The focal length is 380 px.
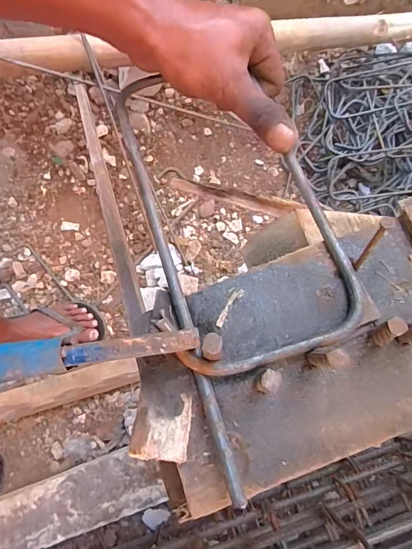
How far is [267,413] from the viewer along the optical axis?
21.7 centimetres

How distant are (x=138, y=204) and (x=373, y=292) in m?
0.867

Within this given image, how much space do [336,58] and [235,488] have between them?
4.095 ft

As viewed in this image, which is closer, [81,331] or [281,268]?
[281,268]

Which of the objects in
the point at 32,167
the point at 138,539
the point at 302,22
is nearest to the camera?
the point at 138,539

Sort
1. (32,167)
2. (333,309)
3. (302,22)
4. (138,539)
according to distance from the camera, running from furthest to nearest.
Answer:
1. (32,167)
2. (302,22)
3. (138,539)
4. (333,309)

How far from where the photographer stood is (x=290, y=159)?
0.272 meters

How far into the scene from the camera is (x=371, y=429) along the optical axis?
21.1cm

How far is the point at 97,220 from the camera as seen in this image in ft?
3.402

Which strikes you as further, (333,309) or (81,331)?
(81,331)

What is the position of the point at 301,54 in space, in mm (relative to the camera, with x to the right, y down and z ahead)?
(275, -635, 1106)

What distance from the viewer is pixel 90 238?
3.396 feet

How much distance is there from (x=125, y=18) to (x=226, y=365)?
23.1 centimetres

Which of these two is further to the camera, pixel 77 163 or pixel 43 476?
pixel 77 163

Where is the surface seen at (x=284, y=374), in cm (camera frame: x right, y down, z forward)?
(4.6, 5.8, 22.4)

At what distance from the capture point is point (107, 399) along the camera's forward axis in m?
0.958

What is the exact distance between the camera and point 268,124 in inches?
10.73

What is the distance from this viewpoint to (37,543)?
818 millimetres

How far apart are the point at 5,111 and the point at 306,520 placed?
1108 mm

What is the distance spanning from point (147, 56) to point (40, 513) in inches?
37.04

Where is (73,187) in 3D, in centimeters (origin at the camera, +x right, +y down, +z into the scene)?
(-35.5, -23.3, 103.0)

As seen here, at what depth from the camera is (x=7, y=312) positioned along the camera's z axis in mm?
1007

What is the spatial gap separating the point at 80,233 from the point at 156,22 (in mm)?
839
